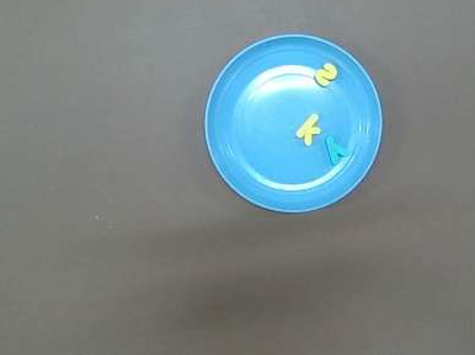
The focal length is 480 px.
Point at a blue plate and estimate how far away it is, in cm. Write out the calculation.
Location: (287, 87)
Edge pixels: (206, 123), (382, 123)
Size in pixels = 382 − 206 = 176 px
Real size ≈ 19.6 cm
Distance = focal length × real size / size in pixels = 480 × 19.6 / 176 = 53.5 cm
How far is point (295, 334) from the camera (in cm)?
59.4
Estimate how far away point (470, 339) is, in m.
0.600
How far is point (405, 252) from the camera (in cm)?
58.0
